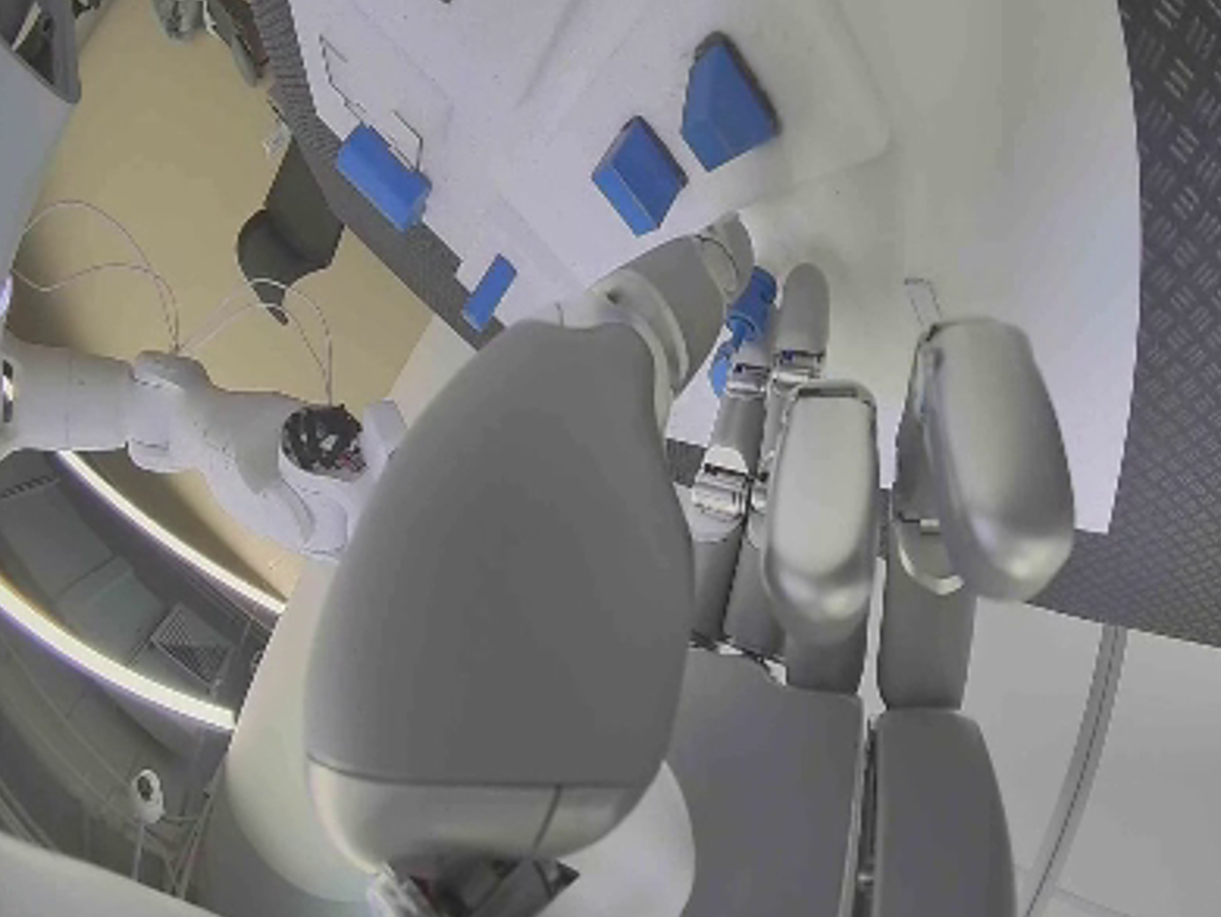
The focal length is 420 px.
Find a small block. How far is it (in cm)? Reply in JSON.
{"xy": [727, 114], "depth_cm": 8.4}
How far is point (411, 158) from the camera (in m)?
0.187
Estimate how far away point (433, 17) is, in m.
0.122
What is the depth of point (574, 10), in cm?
9.7
